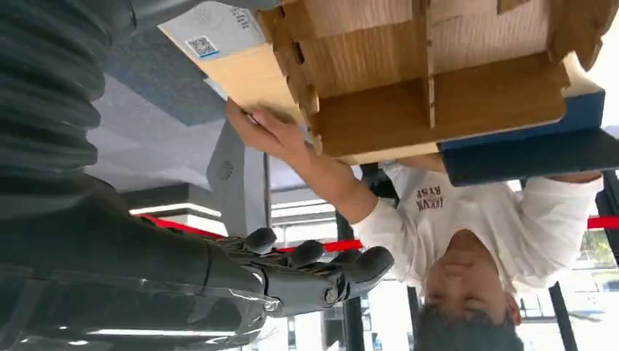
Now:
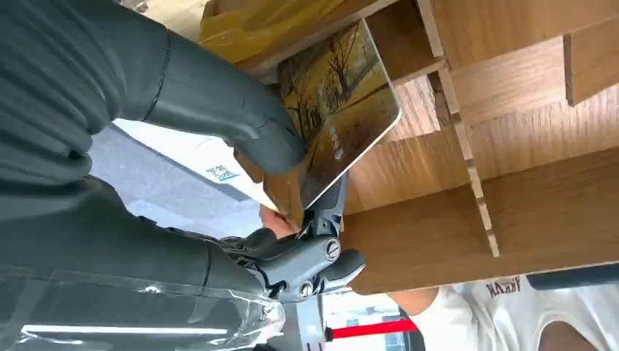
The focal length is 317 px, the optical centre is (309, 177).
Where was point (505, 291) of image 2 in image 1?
[430, 206]
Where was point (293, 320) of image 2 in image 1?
hidden
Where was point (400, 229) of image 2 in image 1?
[361, 108]
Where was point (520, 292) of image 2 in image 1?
[442, 207]
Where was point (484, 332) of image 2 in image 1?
[409, 239]
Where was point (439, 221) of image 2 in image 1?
[393, 103]
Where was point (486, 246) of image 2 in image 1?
[426, 118]
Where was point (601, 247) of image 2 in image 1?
[504, 119]
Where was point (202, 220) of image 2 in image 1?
[146, 145]
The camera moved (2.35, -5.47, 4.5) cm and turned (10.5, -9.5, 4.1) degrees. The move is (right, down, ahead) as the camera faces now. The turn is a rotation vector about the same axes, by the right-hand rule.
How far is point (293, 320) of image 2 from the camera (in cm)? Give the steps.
Match in image 1: hidden, so can't triangulate
Estimated depth ≈ 122.7 cm
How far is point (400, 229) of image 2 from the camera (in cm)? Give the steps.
Match in image 1: (361, 108)
Lens distortion: small
Corrected for the turn = (361, 108) rotated by (-10.5, 9.5, -4.1) degrees = (412, 160)
Parallax in y = 160 − 229 = -69 px
Pixels from centre = 160 − 177 = -17 px
Depth = (focal length × move down − pixels from centre × move ahead) ÷ parallax = (317 × (-5.47) − (-17) × 4.5) ÷ (-69) = (-1733.99 − (-76.5)) ÷ (-69) = -1657.49 ÷ (-69) = 24.0 cm
